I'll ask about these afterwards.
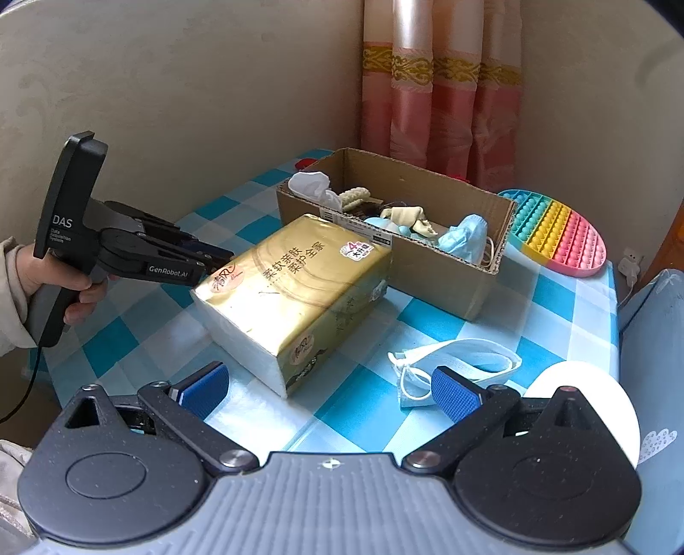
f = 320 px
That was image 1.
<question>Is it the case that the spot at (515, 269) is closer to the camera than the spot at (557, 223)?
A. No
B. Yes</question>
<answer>B. Yes</answer>
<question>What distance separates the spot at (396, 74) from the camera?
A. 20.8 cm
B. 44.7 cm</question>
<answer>B. 44.7 cm</answer>
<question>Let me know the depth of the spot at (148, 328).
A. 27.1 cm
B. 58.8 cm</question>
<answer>A. 27.1 cm</answer>
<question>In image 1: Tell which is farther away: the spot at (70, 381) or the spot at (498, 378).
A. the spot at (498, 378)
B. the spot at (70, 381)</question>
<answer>B. the spot at (70, 381)</answer>
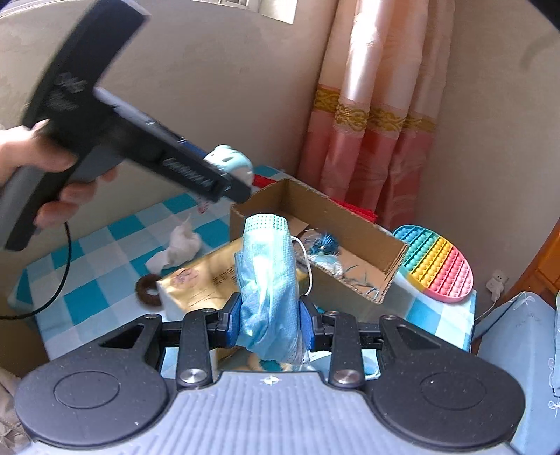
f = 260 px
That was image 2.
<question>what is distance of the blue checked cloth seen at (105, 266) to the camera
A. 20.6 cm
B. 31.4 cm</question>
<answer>B. 31.4 cm</answer>
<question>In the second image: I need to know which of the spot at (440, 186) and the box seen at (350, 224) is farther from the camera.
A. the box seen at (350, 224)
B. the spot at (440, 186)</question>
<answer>B. the spot at (440, 186)</answer>
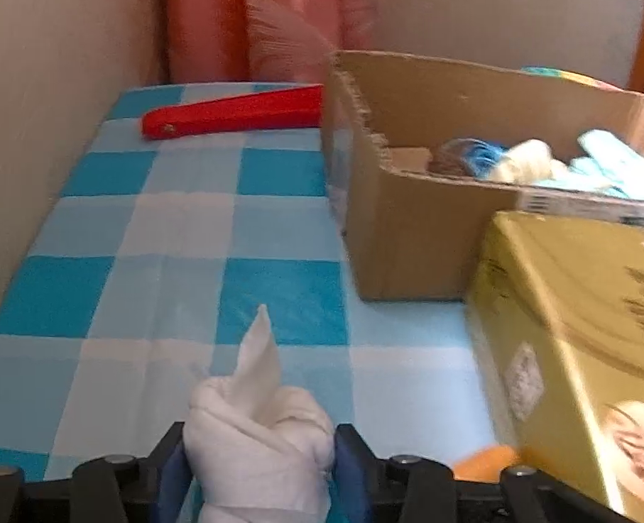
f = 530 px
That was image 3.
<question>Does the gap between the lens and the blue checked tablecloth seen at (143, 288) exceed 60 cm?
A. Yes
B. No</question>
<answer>B. No</answer>
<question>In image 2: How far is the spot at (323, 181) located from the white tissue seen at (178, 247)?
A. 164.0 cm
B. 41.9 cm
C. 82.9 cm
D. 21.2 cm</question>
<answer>B. 41.9 cm</answer>
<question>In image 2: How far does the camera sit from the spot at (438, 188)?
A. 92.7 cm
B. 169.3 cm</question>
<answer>A. 92.7 cm</answer>
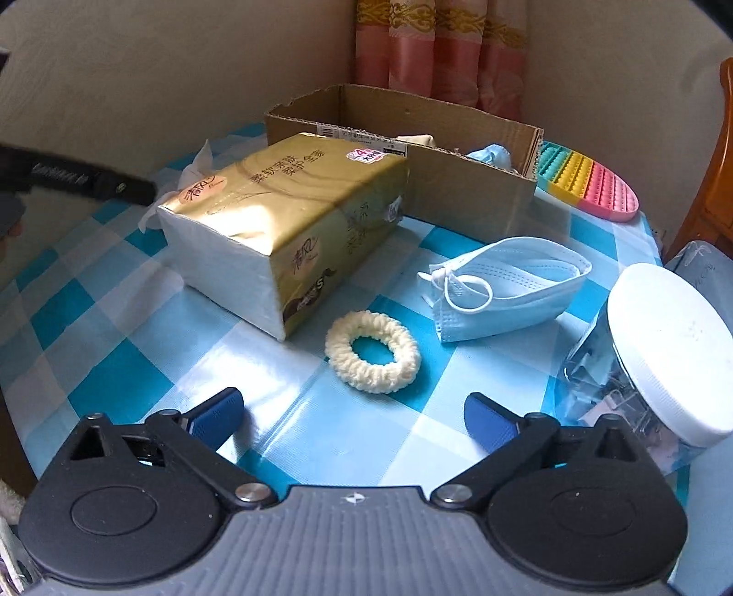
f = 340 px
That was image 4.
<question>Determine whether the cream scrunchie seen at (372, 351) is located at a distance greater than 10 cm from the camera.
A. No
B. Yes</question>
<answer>B. Yes</answer>
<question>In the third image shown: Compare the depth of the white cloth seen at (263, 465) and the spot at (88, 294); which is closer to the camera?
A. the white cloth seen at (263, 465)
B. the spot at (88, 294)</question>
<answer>A. the white cloth seen at (263, 465)</answer>
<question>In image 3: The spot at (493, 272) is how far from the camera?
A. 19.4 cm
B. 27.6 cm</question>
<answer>A. 19.4 cm</answer>
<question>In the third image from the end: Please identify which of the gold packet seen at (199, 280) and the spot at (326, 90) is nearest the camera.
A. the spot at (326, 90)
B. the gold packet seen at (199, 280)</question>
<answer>B. the gold packet seen at (199, 280)</answer>
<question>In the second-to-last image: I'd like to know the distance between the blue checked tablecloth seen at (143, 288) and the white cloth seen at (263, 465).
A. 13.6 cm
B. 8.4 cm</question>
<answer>A. 13.6 cm</answer>
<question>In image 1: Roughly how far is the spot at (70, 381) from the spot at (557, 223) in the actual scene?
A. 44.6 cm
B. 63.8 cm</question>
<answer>B. 63.8 cm</answer>
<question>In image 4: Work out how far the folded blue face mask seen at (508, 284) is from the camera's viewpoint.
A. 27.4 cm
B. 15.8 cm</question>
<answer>B. 15.8 cm</answer>
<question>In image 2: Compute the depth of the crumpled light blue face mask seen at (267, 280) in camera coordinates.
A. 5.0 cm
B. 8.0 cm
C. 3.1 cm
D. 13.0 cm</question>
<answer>D. 13.0 cm</answer>
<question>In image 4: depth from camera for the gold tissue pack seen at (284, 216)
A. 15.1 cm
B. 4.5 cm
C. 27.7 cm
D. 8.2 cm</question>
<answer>A. 15.1 cm</answer>
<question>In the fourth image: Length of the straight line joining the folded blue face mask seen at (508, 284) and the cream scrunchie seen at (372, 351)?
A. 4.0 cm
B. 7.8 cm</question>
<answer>B. 7.8 cm</answer>
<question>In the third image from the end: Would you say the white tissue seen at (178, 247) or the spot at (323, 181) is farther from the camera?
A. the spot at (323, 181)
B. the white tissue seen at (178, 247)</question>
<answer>A. the spot at (323, 181)</answer>
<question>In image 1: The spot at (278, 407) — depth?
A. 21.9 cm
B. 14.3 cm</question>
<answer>A. 21.9 cm</answer>
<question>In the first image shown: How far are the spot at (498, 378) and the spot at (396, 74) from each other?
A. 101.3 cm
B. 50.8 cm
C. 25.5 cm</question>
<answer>B. 50.8 cm</answer>
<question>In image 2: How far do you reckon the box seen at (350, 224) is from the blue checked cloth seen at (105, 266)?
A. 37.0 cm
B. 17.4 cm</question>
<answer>A. 37.0 cm</answer>
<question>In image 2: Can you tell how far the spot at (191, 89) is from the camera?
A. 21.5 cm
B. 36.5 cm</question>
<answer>B. 36.5 cm</answer>
